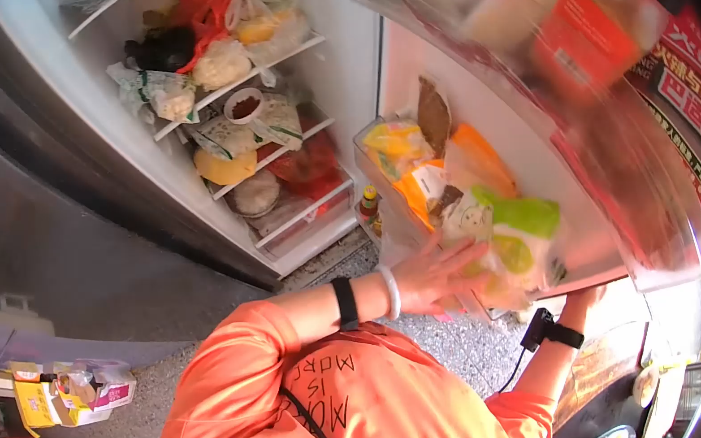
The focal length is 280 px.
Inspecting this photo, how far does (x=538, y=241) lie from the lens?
26.8 cm

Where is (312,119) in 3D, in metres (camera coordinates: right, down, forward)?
(-0.115, -0.308, 0.811)

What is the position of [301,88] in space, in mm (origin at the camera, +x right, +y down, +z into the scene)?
(-154, -427, 816)

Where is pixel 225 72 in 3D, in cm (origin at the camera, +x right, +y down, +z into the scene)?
(-24.8, -30.1, 46.3)

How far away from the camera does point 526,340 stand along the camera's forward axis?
13.39 inches

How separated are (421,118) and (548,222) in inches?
11.61

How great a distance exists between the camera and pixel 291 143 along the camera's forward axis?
0.752 m

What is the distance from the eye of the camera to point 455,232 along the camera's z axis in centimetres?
38.8

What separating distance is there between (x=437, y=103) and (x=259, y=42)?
1.281 ft

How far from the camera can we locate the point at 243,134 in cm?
70.0

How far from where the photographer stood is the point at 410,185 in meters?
0.455

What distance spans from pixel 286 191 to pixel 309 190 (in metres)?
0.092

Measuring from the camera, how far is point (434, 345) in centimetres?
115.9

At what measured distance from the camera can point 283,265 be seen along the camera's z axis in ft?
3.869

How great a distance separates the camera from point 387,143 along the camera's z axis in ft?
1.506
